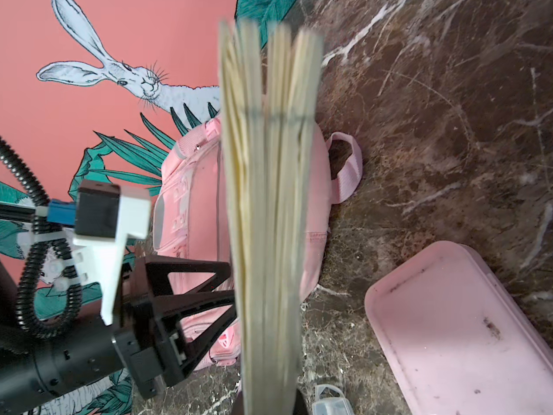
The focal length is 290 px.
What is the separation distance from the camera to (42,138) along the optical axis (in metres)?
0.62

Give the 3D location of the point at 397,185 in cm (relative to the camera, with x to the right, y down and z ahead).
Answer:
(11.0, -1.7, 27.6)

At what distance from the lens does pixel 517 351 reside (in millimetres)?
166

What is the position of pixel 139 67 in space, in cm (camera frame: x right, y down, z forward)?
(-24.6, -23.2, 54.1)

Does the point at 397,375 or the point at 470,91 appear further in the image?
the point at 470,91

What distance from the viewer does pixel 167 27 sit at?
494 millimetres

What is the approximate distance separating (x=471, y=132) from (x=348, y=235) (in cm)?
13.1

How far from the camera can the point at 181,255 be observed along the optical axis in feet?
1.56

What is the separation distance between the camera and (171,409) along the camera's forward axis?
1.784ft

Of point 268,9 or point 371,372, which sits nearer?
point 371,372

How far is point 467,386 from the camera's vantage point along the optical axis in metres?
0.18

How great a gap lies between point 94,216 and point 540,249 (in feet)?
0.95

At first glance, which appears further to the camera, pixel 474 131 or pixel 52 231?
pixel 474 131

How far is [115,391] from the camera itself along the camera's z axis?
0.75 meters

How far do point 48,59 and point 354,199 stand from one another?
545mm

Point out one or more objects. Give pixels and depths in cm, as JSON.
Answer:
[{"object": "flat pink pencil case", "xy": [506, 374], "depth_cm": 16.7}]

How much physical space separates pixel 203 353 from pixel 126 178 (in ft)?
2.19

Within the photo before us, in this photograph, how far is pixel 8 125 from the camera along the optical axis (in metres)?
0.58
